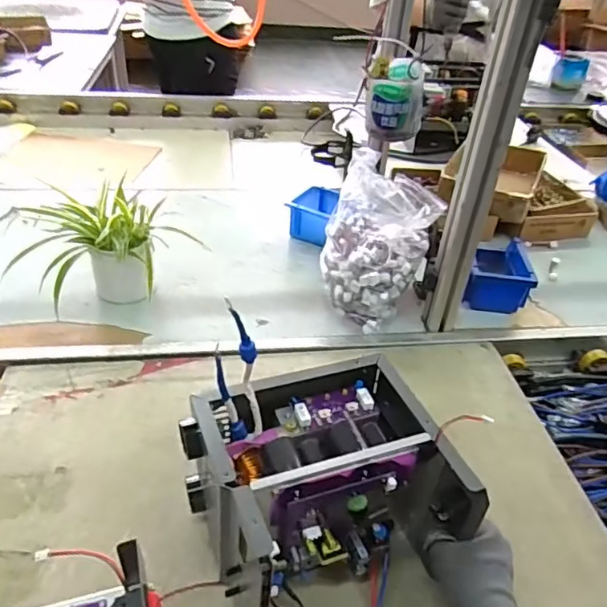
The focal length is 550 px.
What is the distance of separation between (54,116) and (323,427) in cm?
147.4

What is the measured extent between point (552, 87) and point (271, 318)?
5.379ft

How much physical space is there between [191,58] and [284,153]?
18.21 inches

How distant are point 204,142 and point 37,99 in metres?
0.527

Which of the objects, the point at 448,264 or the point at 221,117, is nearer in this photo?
the point at 448,264

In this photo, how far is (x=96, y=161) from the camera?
1.448 metres

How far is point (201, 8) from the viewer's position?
1.697 metres

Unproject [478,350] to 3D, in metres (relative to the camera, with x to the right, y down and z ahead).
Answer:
(0.257, 0.069, 0.802)

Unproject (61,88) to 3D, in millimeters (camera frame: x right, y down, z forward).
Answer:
(-747, -663, 1692)

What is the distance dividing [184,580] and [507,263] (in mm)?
715

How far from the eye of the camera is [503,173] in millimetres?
1185

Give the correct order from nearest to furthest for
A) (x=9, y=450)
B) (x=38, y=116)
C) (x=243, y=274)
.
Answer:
(x=9, y=450), (x=243, y=274), (x=38, y=116)

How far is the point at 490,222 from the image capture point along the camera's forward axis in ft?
3.438

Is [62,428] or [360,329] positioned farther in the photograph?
[360,329]

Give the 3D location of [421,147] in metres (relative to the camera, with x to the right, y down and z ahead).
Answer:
(0.314, -0.414, 1.455)

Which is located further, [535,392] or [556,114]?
[556,114]

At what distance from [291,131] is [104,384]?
3.748ft

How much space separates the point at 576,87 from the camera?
196.7 centimetres

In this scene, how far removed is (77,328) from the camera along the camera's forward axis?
2.670ft

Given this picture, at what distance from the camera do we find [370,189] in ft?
2.730

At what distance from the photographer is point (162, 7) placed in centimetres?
166.4

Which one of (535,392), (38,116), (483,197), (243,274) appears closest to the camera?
(483,197)

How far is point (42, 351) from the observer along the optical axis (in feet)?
2.529
